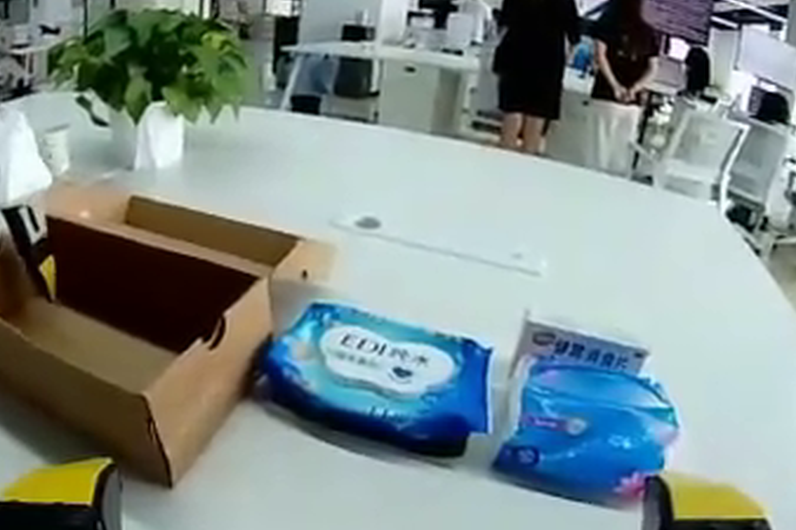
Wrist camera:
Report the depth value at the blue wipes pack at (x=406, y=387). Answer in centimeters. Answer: 36.5cm
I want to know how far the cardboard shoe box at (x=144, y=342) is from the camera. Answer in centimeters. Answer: 42.2cm
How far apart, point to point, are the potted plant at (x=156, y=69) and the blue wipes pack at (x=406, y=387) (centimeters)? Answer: 68.1cm
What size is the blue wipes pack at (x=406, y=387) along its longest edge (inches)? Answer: 7.0in
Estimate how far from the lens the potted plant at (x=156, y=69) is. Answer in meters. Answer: 0.745m
